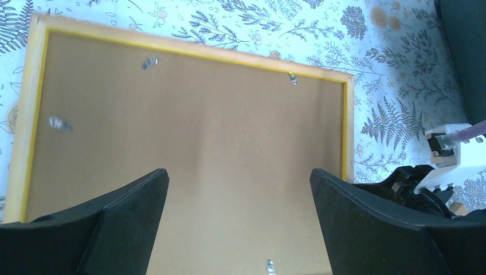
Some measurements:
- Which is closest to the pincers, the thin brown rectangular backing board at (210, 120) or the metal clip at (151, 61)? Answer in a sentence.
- The thin brown rectangular backing board sits closer.
